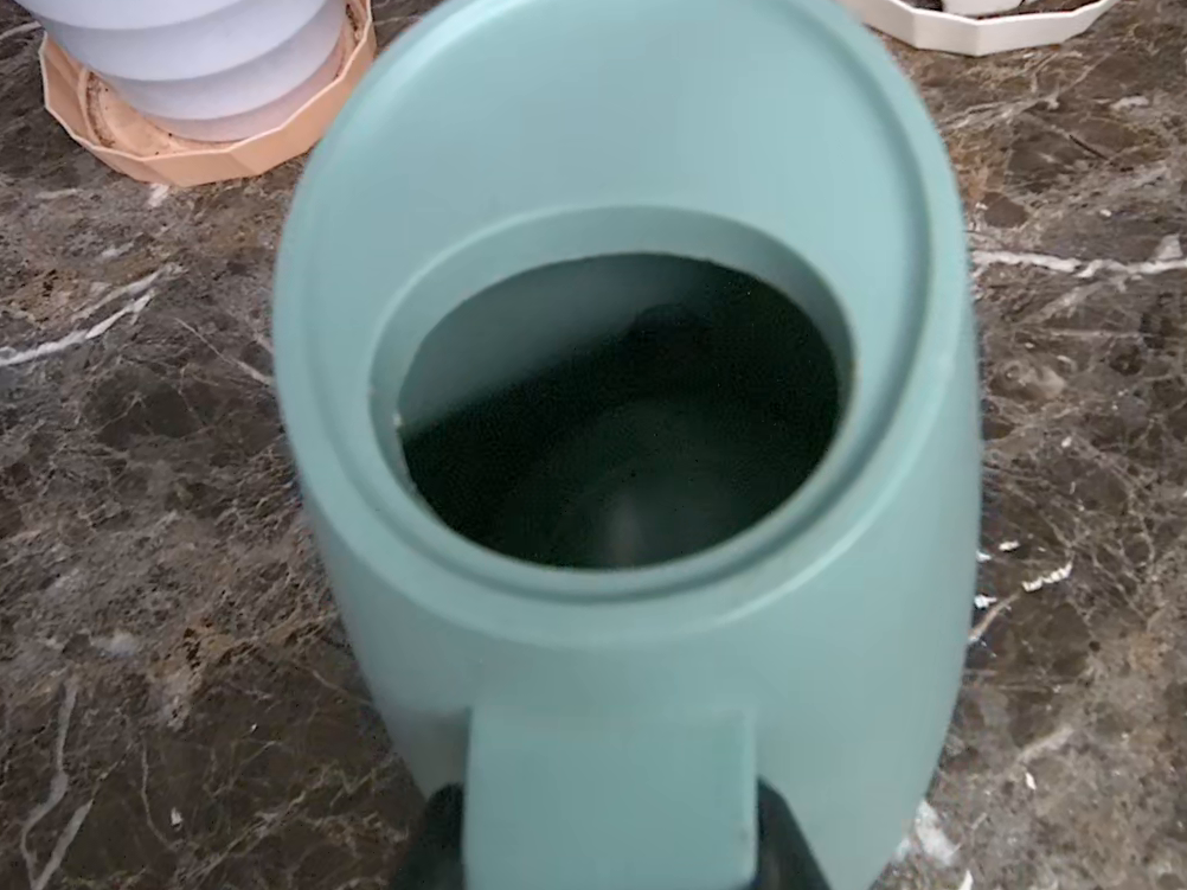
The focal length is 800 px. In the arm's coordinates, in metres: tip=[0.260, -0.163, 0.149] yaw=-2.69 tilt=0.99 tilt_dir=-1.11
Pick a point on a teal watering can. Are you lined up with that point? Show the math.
Teal watering can: pixel (711, 167)
Going straight down, the gripper lands at: (617, 823)
Gap right in the image ≈ 0.011 m
Gap up in the image ≈ 0.060 m
Image right, in the arm's axes = (cos(yaw), sin(yaw)) = (cos(-2.69), sin(-2.69)) = (-0.900, -0.436)
Image up, in the arm's axes = (-sin(yaw), cos(yaw)) = (0.436, -0.900)
Move = gap right × image right + gap up × image up = 0.011 × (-0.900, -0.436) + 0.060 × (0.436, -0.900) = (0.016, -0.059) m
New position = tip + move = (0.260, -0.163) + (0.016, -0.059) = (0.276, -0.222) m
Length of the move = √(0.016² + (-0.059)²) = 0.061 m
Lined up (within 0.02 m)? 0.061 ≥ 0.02, so no
